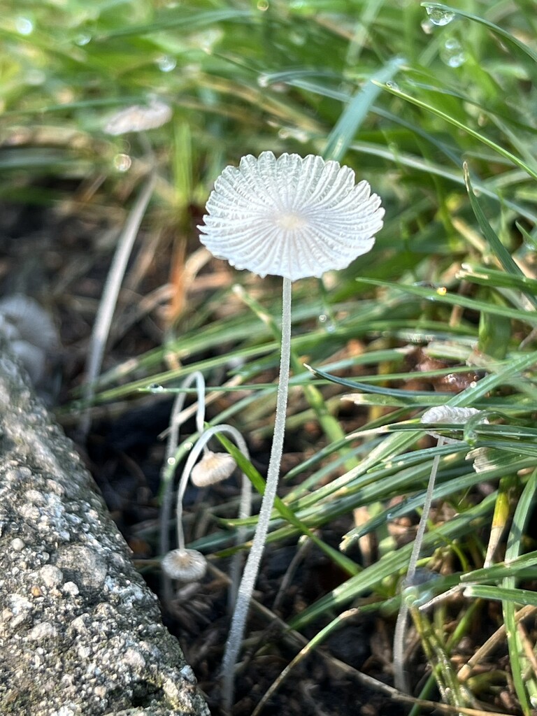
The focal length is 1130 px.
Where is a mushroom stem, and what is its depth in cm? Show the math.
Position in the image: (265, 507)
Edges: (226, 707), (290, 281)
Span in pixels = sqrt((290 - 226)^2 + (707 - 281)^2) = 431 px
Actual span: about 5.9 cm
Distance from the camera = focal length * actual span / span in pixels = 1130 * 5.9 / 431 = 15.5 cm
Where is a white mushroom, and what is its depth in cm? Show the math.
Position in the image: (289, 246)
Edges: (228, 702), (297, 156)
Span in pixels = sqrt((297 - 228)^2 + (702 - 156)^2) = 550 px
Actual span: about 7.0 cm
Distance from the camera = focal length * actual span / span in pixels = 1130 * 7.0 / 550 = 14.4 cm
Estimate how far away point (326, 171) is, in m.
0.15
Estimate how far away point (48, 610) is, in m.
0.15
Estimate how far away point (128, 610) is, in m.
0.15
